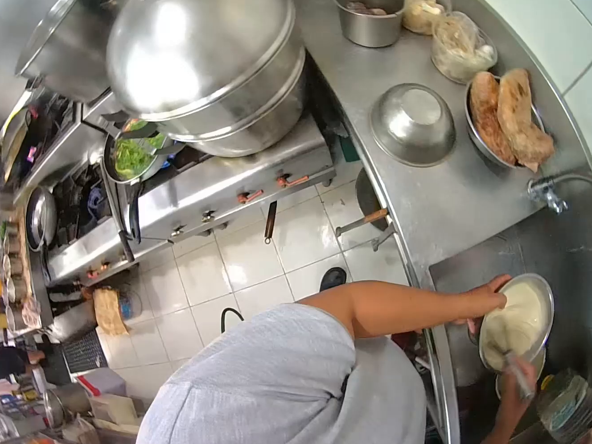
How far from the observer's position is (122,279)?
1.491 meters

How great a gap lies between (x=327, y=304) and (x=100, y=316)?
5.247ft

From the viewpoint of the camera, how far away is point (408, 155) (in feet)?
1.458

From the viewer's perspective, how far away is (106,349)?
1484 mm

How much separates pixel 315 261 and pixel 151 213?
818 millimetres

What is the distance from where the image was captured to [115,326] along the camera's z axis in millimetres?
1194

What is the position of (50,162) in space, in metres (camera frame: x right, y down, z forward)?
(-1.002, -0.267, 0.777)

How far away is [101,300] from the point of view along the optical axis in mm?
1287

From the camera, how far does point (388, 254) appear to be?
1.211m

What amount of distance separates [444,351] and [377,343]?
15.8cm

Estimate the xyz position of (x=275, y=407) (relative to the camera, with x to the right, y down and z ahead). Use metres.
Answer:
(-0.009, 0.104, 0.129)

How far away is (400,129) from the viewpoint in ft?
1.380

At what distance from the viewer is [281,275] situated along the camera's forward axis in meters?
1.390

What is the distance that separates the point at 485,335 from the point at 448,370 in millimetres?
92

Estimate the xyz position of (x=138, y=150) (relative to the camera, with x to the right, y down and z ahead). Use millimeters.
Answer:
(-473, -224, 715)

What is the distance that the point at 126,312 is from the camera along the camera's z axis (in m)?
1.463

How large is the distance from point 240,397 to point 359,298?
0.224 metres

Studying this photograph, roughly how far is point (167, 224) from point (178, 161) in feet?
0.968
